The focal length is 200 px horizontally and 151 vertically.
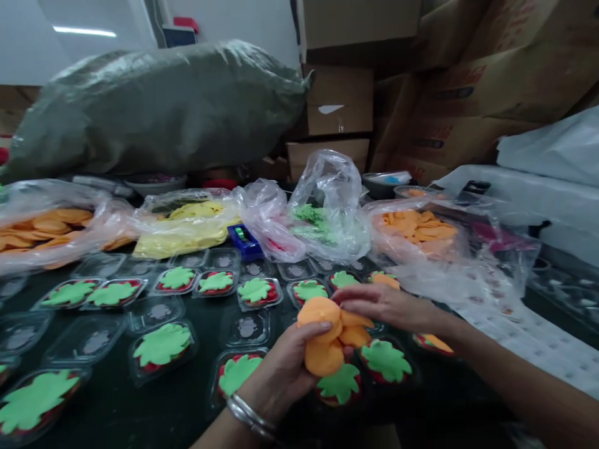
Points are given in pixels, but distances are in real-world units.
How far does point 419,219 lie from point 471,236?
16.5cm

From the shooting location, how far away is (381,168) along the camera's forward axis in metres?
1.317

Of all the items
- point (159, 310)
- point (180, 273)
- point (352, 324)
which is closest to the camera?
point (352, 324)

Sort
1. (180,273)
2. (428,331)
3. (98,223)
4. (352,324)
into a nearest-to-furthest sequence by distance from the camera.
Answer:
(428,331), (352,324), (180,273), (98,223)

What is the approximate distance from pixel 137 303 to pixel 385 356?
46.0cm

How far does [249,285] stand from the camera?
42.2 cm

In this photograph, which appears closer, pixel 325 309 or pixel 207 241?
pixel 325 309

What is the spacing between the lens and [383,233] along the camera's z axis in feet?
1.934

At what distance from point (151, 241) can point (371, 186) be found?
99.0 centimetres

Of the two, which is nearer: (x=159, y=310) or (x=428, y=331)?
(x=428, y=331)

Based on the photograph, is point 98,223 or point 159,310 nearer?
point 159,310

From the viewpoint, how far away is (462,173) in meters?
0.863

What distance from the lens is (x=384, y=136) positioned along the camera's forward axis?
4.150 ft

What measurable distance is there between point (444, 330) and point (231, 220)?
0.562 m

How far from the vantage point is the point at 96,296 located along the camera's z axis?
37.8 centimetres

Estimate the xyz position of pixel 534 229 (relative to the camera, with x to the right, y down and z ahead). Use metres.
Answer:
(0.745, 0.021, 0.648)

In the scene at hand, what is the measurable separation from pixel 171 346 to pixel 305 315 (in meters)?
0.221

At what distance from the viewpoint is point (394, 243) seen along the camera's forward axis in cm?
53.8

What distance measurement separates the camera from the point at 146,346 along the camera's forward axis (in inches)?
11.61

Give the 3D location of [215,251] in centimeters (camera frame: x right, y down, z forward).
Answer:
(-22.7, 9.8, 52.9)

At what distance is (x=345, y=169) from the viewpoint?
568 millimetres

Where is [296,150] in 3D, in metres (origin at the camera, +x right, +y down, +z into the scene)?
(-0.023, -0.581, 1.194)

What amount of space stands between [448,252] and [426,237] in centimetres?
8.2
